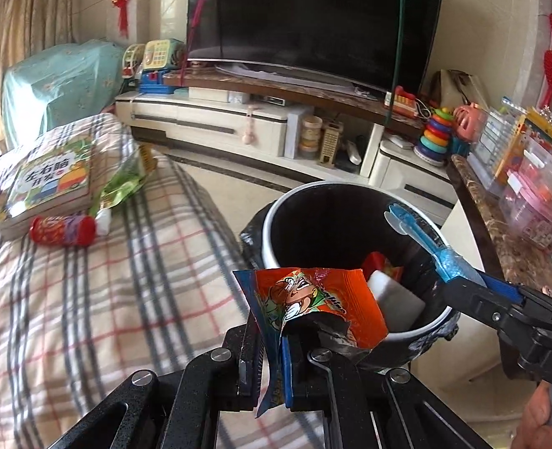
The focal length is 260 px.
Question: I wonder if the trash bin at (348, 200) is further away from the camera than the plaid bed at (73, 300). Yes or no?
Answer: Yes

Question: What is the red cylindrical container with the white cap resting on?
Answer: It is resting on the plaid cloth.

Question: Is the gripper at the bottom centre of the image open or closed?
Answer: Closed on a wrapper

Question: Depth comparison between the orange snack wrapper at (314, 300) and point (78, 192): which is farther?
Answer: Point (78, 192)

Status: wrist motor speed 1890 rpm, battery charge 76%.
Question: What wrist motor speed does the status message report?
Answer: The status message reports a wrist motor speed of 1890 rpm.

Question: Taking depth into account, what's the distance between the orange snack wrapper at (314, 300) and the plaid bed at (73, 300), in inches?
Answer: 8.4 inches

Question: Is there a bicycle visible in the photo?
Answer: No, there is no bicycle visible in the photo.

